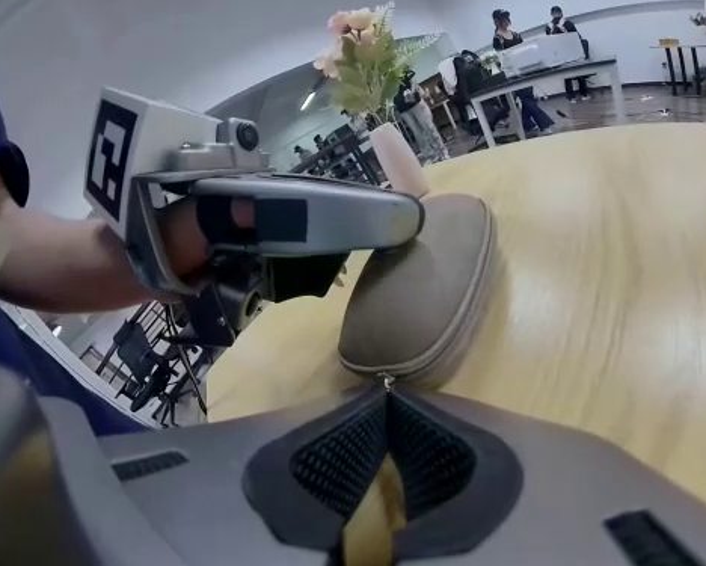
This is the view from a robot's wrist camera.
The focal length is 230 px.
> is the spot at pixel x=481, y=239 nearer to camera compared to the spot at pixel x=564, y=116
Yes.
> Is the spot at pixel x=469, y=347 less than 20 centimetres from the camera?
Yes.
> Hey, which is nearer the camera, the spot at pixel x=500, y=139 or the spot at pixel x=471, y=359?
The closer one is the spot at pixel x=471, y=359.
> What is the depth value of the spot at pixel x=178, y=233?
Its depth is about 10.5 centimetres.
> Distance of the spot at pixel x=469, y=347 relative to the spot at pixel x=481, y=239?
Around 6.7 centimetres.
